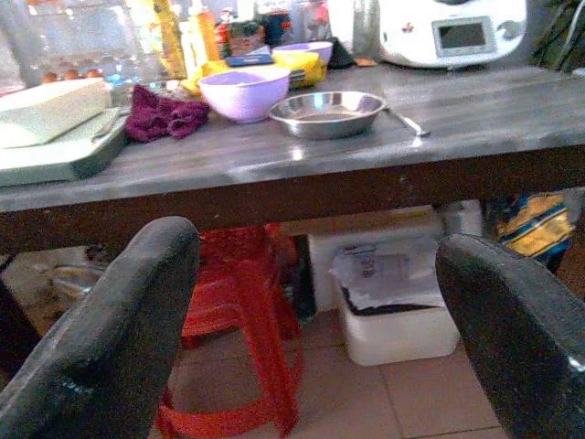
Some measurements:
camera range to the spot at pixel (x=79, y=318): 61mm
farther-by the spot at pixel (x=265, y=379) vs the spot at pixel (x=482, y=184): 293mm
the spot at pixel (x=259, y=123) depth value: 554mm
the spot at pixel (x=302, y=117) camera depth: 540mm
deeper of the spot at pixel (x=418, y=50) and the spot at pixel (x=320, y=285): The spot at pixel (x=320, y=285)
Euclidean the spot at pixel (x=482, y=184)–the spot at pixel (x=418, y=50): 390mm
